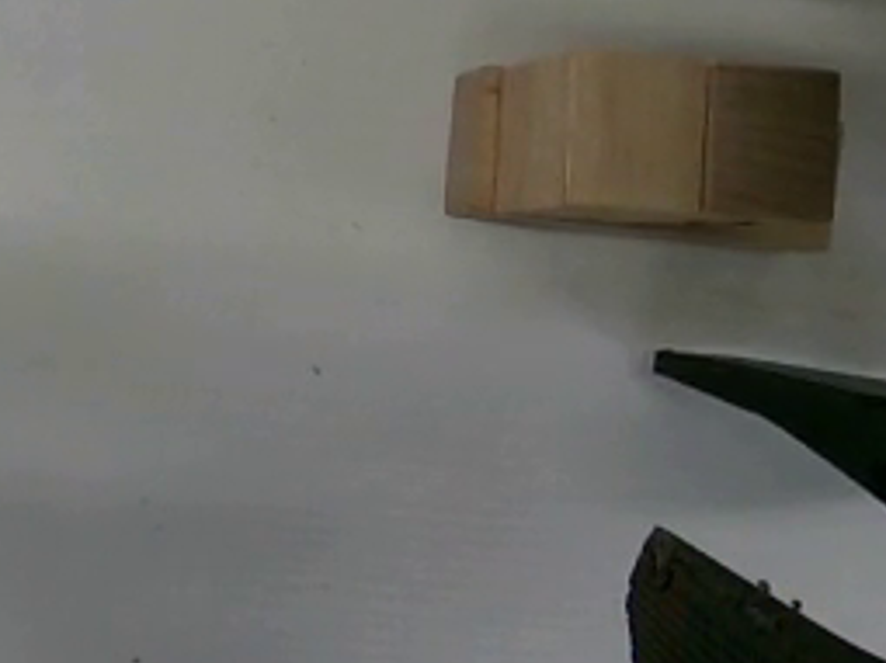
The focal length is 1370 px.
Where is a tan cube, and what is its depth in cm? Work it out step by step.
Pixel: (606, 140)
Edges: (452, 127), (836, 162)
Apparent span = sqrt((836 - 452)^2 + (162 - 127)^2) = 386 px
True span ≈ 7.6 cm
Distance from the camera = focal length * true span / apparent span = 1370 * 7.6 / 386 = 27.0 cm
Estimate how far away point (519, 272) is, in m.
0.30
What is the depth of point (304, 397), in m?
0.28
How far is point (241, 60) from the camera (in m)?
0.27
